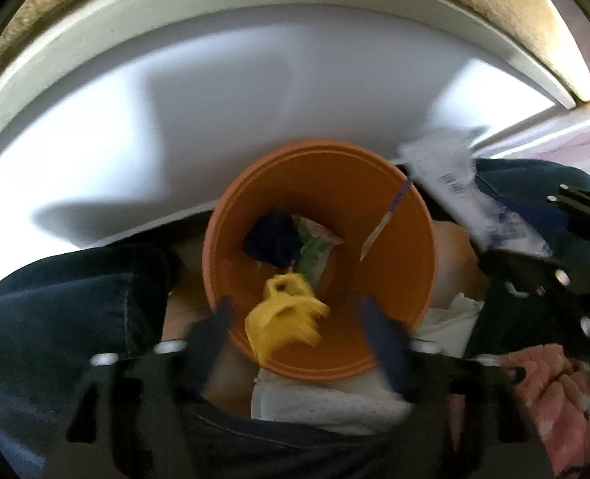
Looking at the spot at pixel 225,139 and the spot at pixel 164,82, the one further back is the spot at pixel 225,139.
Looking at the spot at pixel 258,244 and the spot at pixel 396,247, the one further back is the spot at pixel 258,244.
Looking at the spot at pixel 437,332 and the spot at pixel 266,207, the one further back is the spot at pixel 266,207.
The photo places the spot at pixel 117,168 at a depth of 16 centimeters.
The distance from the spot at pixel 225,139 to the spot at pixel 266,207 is 18 centimeters.
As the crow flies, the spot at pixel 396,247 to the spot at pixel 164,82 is 30 centimeters.
